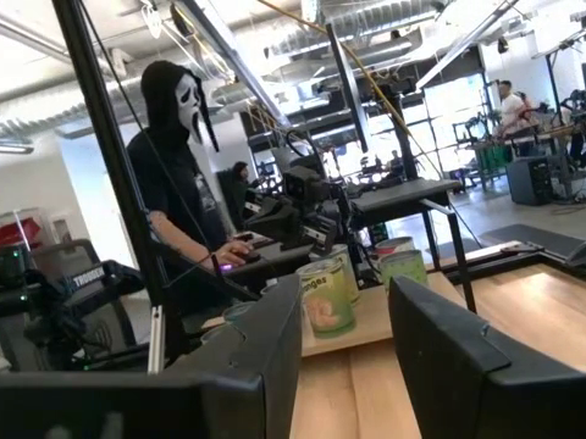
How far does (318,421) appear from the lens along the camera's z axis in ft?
1.483

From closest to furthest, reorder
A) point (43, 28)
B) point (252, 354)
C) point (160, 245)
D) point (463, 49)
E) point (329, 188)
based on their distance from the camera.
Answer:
point (252, 354), point (329, 188), point (160, 245), point (43, 28), point (463, 49)

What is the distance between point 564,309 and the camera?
0.535 meters

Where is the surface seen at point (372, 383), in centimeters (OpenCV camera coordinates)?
(10.2, 20.8, 49.5)

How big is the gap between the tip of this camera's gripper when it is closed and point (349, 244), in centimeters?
63.1

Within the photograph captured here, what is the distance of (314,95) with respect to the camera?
17.322ft

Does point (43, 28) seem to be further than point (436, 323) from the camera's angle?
Yes

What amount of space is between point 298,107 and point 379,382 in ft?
16.667

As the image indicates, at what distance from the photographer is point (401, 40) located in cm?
510.5

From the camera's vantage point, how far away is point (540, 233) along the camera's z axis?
358.2cm

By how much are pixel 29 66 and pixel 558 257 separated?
477.6cm

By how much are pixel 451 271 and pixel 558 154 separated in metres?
4.623

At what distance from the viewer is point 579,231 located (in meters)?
3.363

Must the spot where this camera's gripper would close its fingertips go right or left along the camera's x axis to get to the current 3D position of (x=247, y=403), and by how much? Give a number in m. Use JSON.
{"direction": "left", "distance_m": 0.022}

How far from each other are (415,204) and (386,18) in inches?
155.88

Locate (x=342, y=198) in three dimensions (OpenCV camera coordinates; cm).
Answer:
(9.3, -4.0, 73.4)

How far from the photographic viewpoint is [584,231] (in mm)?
3321

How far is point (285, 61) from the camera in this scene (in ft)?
16.425

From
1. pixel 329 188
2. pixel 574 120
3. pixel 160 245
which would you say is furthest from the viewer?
pixel 574 120

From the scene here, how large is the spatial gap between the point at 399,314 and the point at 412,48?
5695mm

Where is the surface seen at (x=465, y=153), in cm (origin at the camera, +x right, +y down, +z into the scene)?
(236.9, -91.1, 530.4)

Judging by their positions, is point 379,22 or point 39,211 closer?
point 379,22

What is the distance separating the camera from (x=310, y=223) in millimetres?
605

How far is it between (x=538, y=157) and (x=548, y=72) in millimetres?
1225

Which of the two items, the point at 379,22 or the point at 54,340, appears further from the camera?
the point at 379,22

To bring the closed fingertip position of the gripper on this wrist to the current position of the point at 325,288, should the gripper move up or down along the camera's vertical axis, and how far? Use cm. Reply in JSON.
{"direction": "down", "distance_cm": 7.7}

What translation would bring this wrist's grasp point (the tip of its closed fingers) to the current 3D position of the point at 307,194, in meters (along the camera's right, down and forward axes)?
(0.006, -0.058, 0.507)
